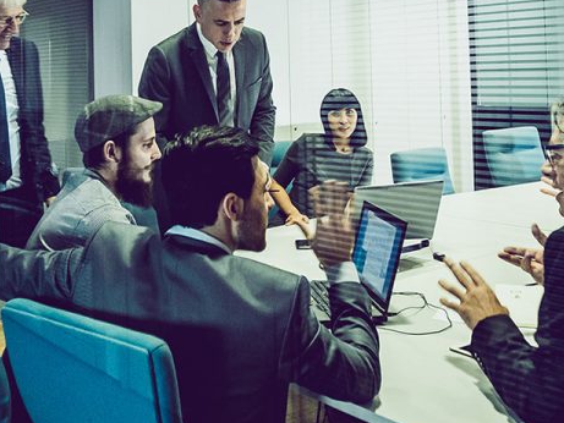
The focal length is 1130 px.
Query: length the flat cap at (x=111, y=119) please
A rough figure will do. Reply in plain English.
Result: It's about 27 cm long.
Query: Guess how far the power cord at (x=419, y=309) is from the lens. A rough figure will do. Reply in plain English.
Result: 338 cm from the camera.
